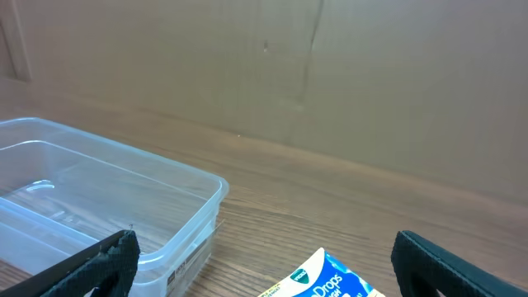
Toward the packet at 323,279, the container at 88,188 must move in the image in this vertical direction: down.
Horizontal move in the image needed to bring the packet at 323,279 to the container at 88,188: left.
